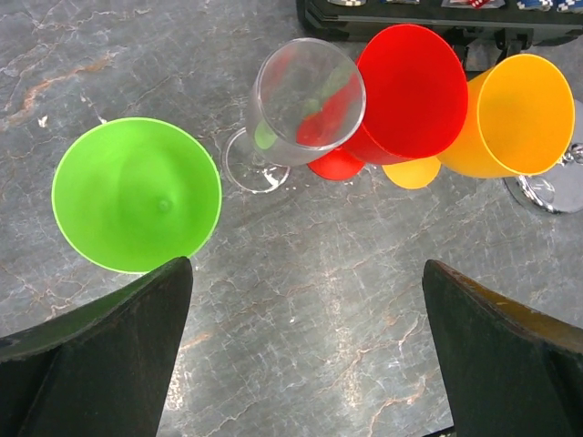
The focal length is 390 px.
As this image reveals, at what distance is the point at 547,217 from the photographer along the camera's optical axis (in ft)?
1.50

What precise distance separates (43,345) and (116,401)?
0.03 m

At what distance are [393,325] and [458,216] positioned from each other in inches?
5.58

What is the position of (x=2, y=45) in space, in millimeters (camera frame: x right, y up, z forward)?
(-245, 147, 346)

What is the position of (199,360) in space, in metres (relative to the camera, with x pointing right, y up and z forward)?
(-0.087, -0.134, 0.374)

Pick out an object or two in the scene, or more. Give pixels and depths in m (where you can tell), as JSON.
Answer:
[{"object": "red wine glass", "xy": [409, 90]}, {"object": "clear wine glass", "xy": [309, 90]}, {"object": "yellow wine glass", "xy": [522, 114]}, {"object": "green wine glass", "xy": [137, 195]}, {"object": "table", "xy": [14, 82], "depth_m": 0.347}]

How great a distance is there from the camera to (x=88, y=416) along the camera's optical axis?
82mm

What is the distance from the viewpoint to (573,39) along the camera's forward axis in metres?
0.43

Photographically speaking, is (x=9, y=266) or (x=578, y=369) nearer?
(x=578, y=369)

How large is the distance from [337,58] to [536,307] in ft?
1.38

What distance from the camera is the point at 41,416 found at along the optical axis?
0.222 feet

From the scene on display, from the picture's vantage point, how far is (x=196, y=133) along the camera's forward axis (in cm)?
37.6

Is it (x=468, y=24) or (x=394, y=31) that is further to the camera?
(x=468, y=24)

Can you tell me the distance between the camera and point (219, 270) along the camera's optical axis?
37.9cm

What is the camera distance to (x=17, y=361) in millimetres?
63

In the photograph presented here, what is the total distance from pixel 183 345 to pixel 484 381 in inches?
12.78

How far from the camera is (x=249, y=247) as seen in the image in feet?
1.26

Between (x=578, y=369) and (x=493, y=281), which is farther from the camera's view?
(x=493, y=281)
